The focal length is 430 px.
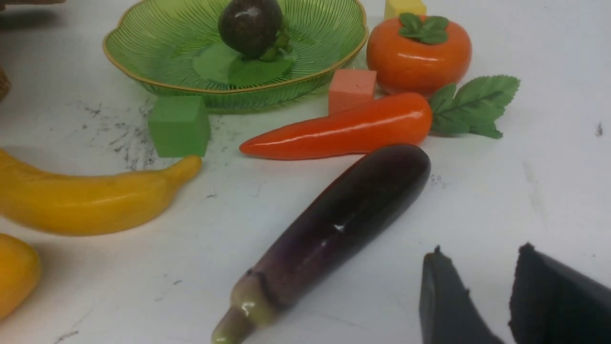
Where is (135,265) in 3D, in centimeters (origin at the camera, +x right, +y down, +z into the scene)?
(-10.9, 5.2, 26.5)

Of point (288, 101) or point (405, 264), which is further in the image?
point (288, 101)

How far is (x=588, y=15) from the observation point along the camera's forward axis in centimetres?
51.2

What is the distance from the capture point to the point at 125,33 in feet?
1.34

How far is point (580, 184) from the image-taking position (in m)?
0.31

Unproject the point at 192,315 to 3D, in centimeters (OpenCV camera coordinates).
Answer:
(-6.7, 7.5, 24.0)

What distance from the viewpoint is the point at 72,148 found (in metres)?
0.35

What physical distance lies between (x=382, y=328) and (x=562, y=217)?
14.8cm

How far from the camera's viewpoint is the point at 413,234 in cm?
27.8

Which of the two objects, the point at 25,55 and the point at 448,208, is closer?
the point at 448,208

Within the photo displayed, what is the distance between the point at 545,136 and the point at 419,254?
166 mm

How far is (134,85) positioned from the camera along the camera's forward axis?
1.366ft

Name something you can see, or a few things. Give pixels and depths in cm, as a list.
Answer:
- persimmon (417, 52): 34.4 cm
- green plate (157, 62): 42.5 cm
- dark purple ball (249, 24): 39.2 cm
- purple eggplant (334, 224): 23.8 cm

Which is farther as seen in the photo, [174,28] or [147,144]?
[174,28]

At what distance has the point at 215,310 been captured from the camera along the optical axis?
0.24 m

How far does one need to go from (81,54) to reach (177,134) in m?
0.23

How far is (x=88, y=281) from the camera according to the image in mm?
258

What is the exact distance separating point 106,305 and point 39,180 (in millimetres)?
91
